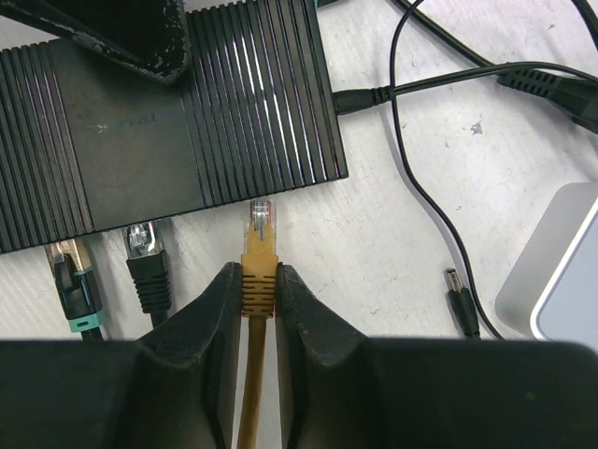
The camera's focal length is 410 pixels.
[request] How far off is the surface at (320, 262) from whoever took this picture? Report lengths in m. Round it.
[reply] 0.17m
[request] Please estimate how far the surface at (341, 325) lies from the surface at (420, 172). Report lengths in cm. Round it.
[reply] 10cm
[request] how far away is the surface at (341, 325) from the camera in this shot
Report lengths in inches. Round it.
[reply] 4in
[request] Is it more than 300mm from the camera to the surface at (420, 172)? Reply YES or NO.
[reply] NO
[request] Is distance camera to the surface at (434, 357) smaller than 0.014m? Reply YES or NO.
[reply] NO
